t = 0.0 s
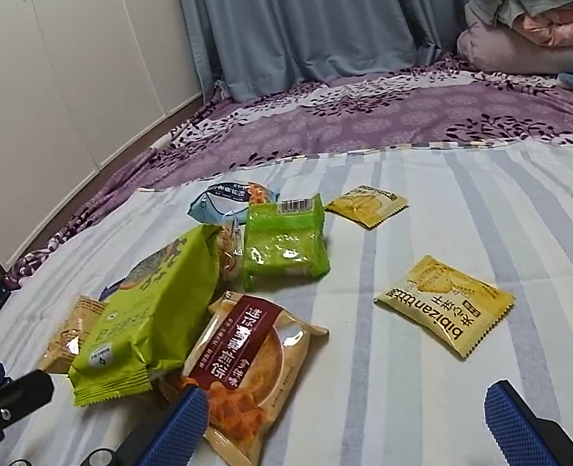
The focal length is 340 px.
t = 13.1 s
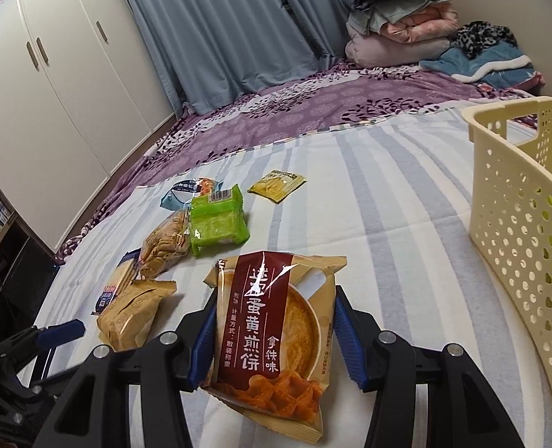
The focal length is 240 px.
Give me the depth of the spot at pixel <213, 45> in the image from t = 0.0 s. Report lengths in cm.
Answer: 141.0
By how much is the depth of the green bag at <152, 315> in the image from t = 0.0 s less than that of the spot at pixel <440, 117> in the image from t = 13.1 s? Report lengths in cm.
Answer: 30.8
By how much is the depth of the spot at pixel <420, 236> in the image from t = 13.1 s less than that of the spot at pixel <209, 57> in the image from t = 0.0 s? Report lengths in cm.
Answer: 124.6
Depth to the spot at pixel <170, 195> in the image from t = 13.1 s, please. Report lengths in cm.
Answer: 37.8
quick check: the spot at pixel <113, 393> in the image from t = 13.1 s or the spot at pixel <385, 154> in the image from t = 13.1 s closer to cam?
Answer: spot at pixel <113, 393> in the image from t = 13.1 s
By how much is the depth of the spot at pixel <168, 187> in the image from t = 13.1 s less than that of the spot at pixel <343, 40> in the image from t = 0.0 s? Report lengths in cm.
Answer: 63.0
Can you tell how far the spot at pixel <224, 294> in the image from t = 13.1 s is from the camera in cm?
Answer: 10.1
